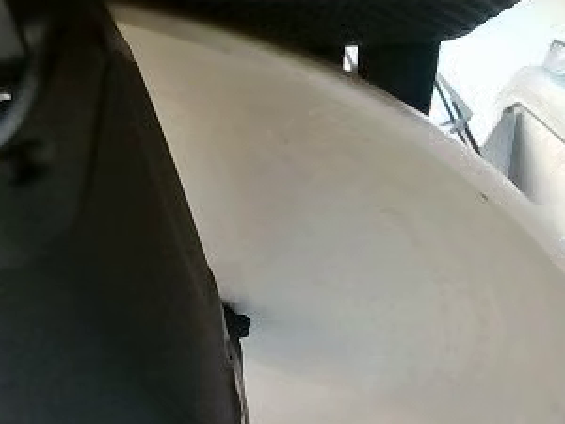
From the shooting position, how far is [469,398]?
0.145 metres

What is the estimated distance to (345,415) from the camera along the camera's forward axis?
17.2 cm

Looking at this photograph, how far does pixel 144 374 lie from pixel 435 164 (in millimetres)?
52

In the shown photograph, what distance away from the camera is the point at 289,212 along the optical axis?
0.121 meters

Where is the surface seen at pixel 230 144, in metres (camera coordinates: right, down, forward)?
(-0.009, -0.012, 0.102)

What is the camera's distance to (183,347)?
0.239 ft

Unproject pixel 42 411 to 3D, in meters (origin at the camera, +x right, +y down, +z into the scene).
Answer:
(-0.029, 0.024, 0.067)

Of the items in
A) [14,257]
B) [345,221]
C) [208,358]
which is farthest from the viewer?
[345,221]

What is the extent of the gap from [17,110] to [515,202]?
0.074m

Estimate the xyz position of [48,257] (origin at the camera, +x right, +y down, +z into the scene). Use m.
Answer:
(-0.023, 0.005, 0.055)

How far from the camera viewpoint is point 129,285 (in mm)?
62

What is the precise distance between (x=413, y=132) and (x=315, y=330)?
0.279 feet

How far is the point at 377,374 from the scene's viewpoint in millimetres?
159

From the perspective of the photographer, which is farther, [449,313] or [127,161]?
[449,313]

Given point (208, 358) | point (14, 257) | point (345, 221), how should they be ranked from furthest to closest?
point (345, 221) → point (208, 358) → point (14, 257)

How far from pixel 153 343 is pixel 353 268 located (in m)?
0.073

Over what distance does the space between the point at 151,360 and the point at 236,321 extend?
0.283 feet

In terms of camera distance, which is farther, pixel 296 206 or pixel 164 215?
pixel 296 206

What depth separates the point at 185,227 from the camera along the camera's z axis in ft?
0.236

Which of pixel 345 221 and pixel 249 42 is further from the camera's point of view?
pixel 345 221

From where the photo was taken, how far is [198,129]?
0.098 m

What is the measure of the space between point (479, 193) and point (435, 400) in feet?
0.270

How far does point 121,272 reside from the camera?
2.39 inches
